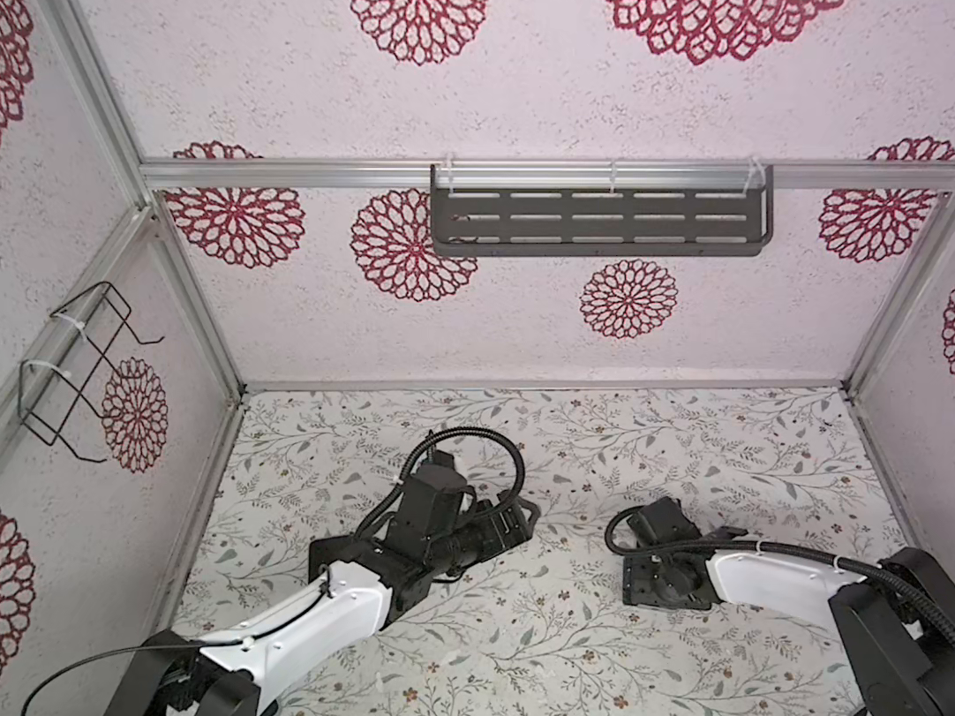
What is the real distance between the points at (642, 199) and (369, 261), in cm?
44.5
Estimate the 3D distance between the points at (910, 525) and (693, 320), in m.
0.506
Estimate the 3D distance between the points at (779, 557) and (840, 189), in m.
0.664
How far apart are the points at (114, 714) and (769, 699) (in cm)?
75.9
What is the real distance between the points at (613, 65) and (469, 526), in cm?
61.9
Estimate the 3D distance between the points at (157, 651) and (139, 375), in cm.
66.1
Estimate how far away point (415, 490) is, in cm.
66.9
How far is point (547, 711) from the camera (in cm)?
86.3
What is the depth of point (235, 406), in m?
1.252
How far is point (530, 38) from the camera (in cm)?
82.3
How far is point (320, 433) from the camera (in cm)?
117.0
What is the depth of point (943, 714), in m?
0.475
